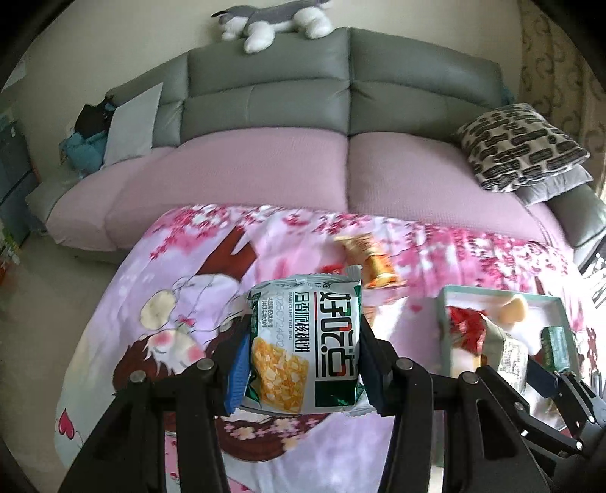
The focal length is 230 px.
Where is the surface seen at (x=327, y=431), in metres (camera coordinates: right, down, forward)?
(0.025, 0.171, 0.187)

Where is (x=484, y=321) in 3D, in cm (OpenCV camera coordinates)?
(20.0, 6.5, 19.1)

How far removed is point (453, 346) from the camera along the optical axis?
0.751ft

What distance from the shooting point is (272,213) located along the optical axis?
41.1 centimetres

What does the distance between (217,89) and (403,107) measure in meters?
0.803

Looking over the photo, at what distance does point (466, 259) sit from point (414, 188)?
0.221m

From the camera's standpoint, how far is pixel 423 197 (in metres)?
0.439

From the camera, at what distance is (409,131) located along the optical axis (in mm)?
723

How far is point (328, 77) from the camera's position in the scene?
0.719 meters

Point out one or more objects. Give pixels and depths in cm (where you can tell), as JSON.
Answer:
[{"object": "grey sofa", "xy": [341, 94], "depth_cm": 73.8}, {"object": "patterned cushion", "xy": [522, 148]}, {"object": "pink printed cloth", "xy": [159, 288], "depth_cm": 29.8}, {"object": "plush dog", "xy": [273, 19]}]

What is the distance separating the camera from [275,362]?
0.297 ft

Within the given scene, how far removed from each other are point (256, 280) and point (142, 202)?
505mm

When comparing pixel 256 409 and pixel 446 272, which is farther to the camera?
pixel 446 272

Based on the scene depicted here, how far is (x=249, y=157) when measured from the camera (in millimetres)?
610

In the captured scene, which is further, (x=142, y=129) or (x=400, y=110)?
(x=142, y=129)

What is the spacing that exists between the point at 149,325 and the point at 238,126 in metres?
0.836

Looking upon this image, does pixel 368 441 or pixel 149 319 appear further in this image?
pixel 149 319

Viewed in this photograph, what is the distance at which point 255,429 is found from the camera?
7.50 inches
